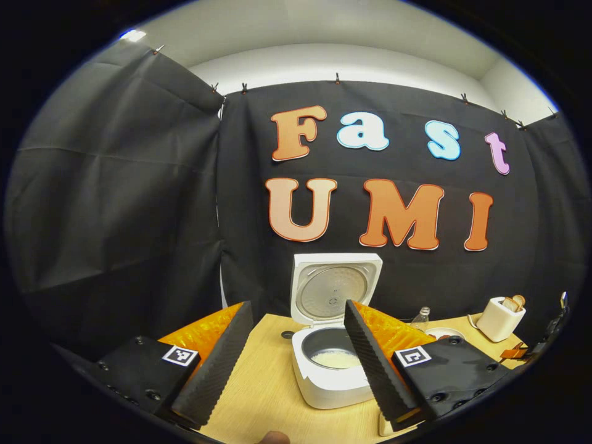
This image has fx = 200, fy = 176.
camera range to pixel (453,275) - 0.65 m
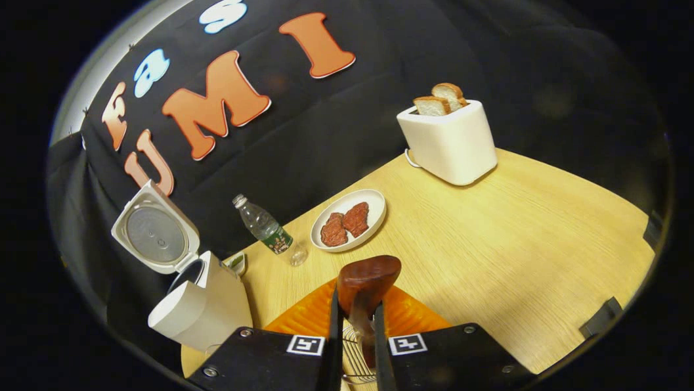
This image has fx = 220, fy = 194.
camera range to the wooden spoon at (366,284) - 0.09 m
